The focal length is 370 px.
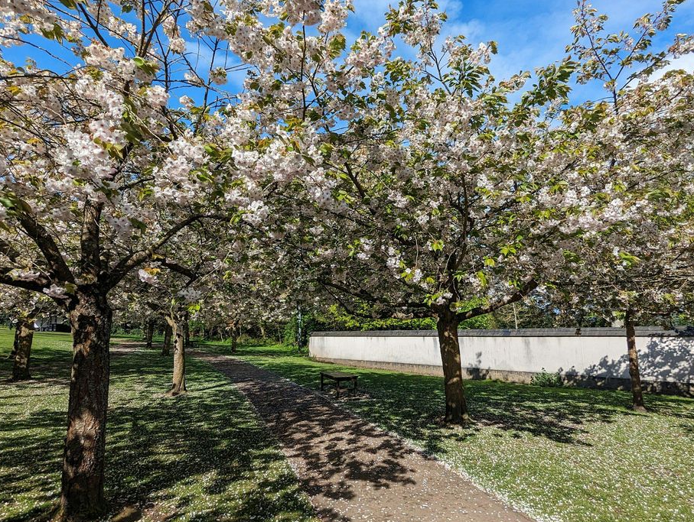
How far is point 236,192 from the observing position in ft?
16.3

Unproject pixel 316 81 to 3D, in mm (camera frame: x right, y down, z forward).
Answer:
(-492, -2932, 6044)

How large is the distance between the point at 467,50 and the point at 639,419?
37.9 ft

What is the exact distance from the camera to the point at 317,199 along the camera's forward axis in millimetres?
5508

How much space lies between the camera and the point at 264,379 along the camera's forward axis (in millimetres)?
20718

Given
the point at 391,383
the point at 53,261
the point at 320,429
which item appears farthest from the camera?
the point at 391,383

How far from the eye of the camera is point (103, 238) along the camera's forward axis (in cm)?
745

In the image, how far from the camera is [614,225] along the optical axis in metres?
6.50

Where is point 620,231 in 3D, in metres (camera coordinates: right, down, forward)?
(5.40, -0.58, 7.22)

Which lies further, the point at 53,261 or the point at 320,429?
the point at 320,429

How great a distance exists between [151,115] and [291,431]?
8.79m

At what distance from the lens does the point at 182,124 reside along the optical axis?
5.88m

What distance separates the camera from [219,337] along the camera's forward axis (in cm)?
6549

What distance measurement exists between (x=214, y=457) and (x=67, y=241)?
243 inches

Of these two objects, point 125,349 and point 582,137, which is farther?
point 125,349

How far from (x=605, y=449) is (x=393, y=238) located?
7.02 metres

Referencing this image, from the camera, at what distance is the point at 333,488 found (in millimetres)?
6849

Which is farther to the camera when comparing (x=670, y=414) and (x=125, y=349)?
(x=125, y=349)

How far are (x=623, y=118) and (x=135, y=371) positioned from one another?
26.0 metres

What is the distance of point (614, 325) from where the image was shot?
17574mm

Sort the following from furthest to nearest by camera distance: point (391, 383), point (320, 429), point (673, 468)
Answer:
point (391, 383) > point (320, 429) > point (673, 468)

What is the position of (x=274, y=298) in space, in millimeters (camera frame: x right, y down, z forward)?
(-2094, 1072, 10826)

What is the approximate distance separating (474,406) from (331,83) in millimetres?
11705
